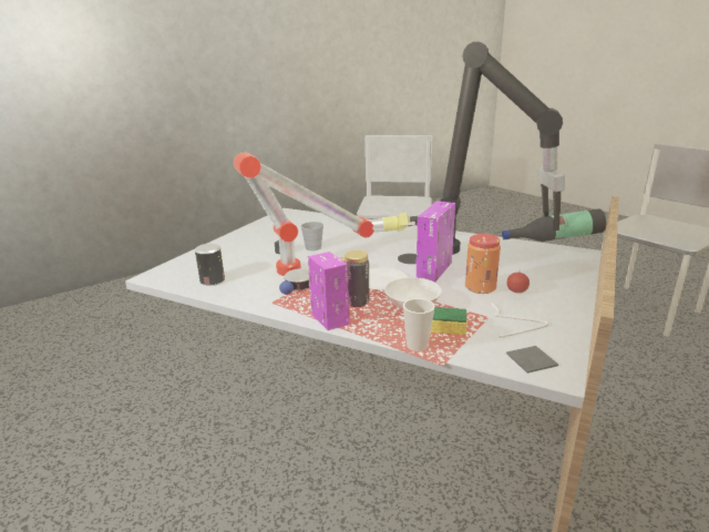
The picture puts the jar near 482,263 at a depth of 1.31 m.
The point at 16,453 has a depth from the camera of 1.78 m.
From the viewpoint of this photo, the tile near 532,359 is 1.05 m away.
Between the point at 620,410 and the box near 329,289, the one more in the foreground is the box near 329,289.
